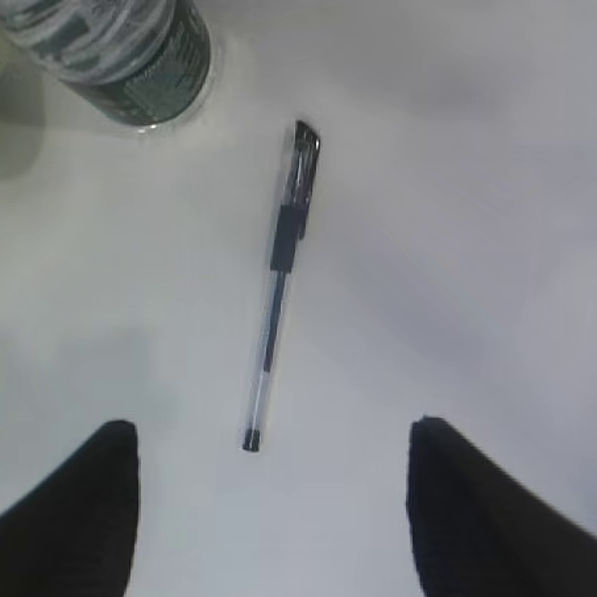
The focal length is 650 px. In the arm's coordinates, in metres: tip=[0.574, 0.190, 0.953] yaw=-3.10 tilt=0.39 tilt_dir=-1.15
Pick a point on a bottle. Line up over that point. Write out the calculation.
Bottle: at (107, 54)
Spot straight below the gripper: (324, 362)
Gap right in the picture ~ -0.067 m
Gap up in the picture ~ 0.109 m
Picture right, in the arm's axes = (cos(yaw), sin(yaw)) = (cos(-3.10), sin(-3.10)) = (-0.999, -0.042)
Picture up, in the arm's axes = (-sin(yaw), cos(yaw)) = (0.042, -0.999)
Move = gap right * picture right + gap up * picture up = -0.067 * (-0.999, -0.042) + 0.109 * (0.042, -0.999) = (0.072, -0.106) m
Goal = tip + move = (0.574, 0.190) + (0.072, -0.106) = (0.646, 0.084) m
Distance to move = sqrt(0.072**2 + (-0.106)**2) = 0.128 m
Lined up to begin with (within 0.02 m)? 0.128 >= 0.02, so no
